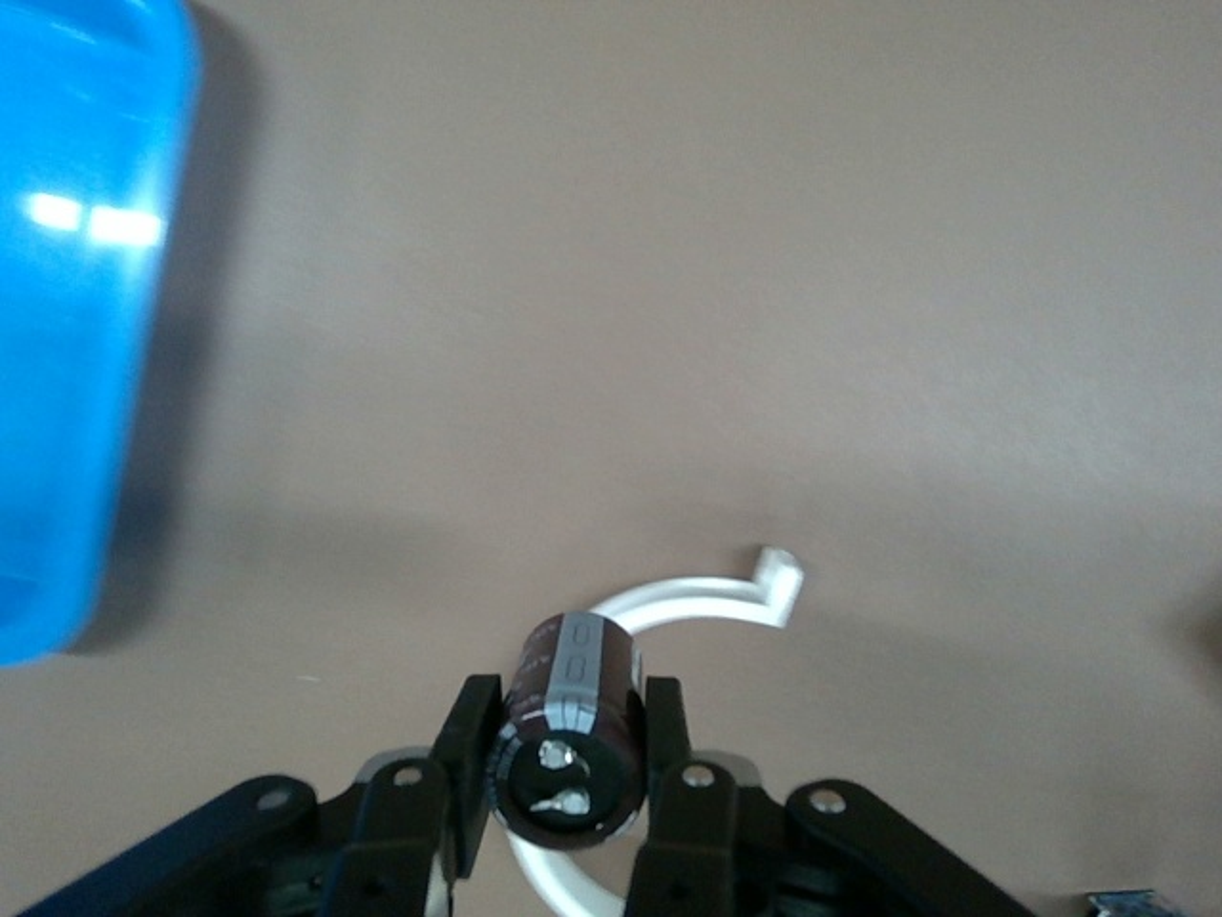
Input: Would a camera move just long enough to touch the capacitor be too short to touch the white C-shaped clamp?
Output: Yes
Input: To touch the capacitor, would the camera have to travel farther than the white C-shaped clamp is from it?
Output: No
Input: Scanning the image like a line of Arabic text, which would you come to first, the capacitor or the white C-shaped clamp?
Output: The white C-shaped clamp
Input: To separate the white C-shaped clamp from the capacitor by inserting the gripper between them, on which side of the capacitor does it enter in the image, left or right?
Output: Right
